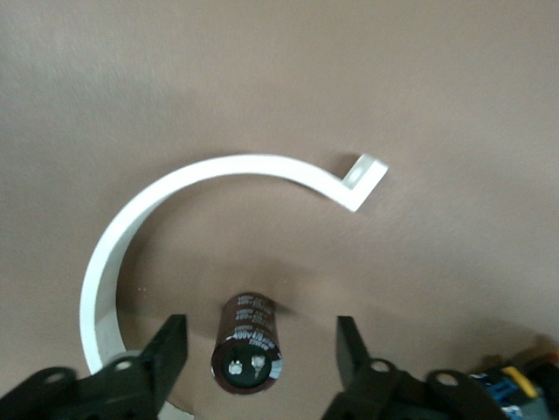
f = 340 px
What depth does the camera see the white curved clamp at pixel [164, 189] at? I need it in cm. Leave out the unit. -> 14.5
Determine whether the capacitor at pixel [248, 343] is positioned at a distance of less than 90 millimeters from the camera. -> no
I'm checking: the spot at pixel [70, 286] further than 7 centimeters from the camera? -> yes
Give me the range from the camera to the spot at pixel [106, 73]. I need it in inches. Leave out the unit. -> 6.3
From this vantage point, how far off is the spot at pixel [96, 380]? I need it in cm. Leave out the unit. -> 11.0
